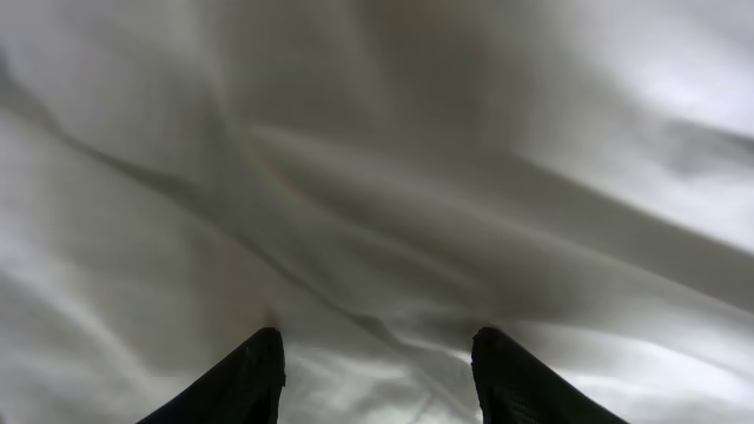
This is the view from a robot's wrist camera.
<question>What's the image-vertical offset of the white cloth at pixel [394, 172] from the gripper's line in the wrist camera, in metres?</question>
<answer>0.039 up</answer>
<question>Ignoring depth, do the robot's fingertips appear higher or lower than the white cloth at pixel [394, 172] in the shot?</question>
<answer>lower</answer>
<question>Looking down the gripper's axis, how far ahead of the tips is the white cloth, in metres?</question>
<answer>0.021</answer>
